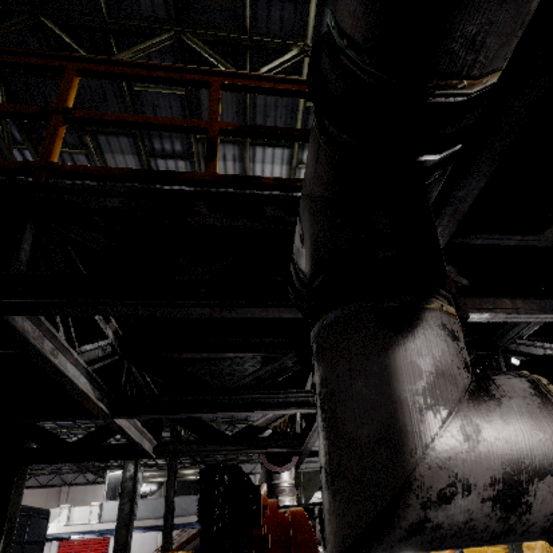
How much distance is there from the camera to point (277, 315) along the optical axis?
7.74 ft

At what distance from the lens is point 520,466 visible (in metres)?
0.95

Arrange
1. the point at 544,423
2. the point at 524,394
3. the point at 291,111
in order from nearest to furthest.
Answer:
the point at 544,423
the point at 524,394
the point at 291,111

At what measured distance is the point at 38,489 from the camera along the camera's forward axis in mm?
37077

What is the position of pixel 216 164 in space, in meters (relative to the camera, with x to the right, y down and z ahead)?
(-0.38, -0.73, 3.05)

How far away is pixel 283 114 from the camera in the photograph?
26.8ft

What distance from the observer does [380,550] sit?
3.17 feet

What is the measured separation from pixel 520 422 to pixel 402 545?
435 millimetres

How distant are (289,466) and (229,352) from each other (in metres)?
2.72

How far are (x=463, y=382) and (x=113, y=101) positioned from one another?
8285 mm

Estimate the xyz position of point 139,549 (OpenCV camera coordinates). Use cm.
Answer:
(-1116, 2266, 3465)

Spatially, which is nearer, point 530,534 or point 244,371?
point 530,534

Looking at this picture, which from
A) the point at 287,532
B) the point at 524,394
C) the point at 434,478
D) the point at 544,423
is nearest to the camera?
the point at 434,478

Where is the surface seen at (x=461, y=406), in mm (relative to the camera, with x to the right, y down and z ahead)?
(484, 339, 1037)

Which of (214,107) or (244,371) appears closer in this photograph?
(214,107)

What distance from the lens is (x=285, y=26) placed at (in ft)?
22.7

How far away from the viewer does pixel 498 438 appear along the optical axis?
98 cm

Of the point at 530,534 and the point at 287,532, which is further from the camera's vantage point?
the point at 287,532

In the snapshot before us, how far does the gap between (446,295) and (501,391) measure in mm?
334

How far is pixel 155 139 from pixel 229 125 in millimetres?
5915

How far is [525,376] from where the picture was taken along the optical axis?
1168mm

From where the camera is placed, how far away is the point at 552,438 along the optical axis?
98 centimetres

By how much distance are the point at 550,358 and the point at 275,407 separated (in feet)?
10.1
